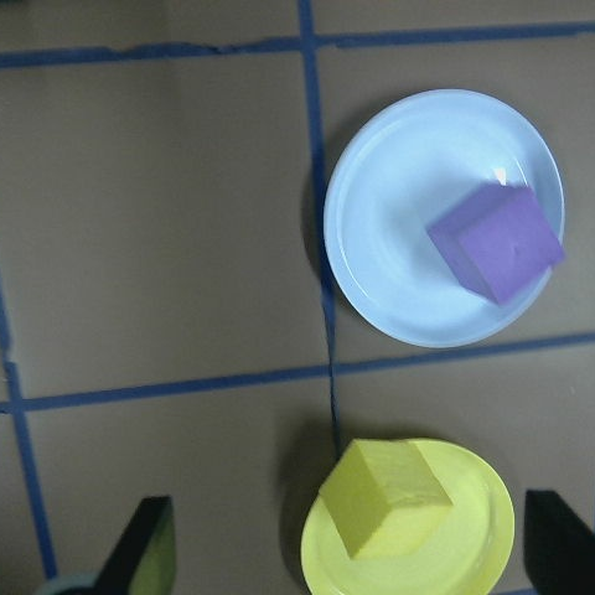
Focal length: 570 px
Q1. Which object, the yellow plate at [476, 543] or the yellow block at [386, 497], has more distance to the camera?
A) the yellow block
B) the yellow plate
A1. B

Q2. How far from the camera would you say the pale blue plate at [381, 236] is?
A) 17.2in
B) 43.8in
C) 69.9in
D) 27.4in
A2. A

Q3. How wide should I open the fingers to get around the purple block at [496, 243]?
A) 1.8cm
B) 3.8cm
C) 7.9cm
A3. C

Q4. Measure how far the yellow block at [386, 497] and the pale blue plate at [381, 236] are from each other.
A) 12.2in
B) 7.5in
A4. B

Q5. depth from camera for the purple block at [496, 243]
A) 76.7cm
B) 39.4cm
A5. B

